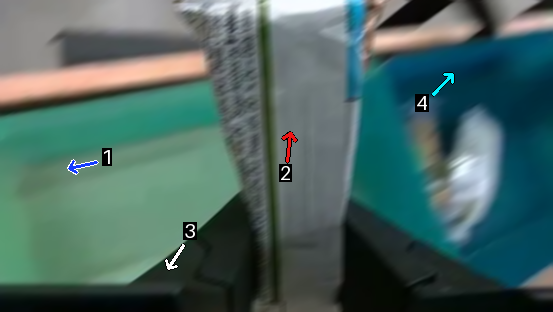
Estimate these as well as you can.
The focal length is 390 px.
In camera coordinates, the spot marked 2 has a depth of 0.074 metres.
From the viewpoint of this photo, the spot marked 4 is 0.410 metres away.
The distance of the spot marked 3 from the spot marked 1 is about 0.214 metres.
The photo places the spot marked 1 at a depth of 0.242 metres.
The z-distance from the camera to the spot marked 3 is 0.062 metres.
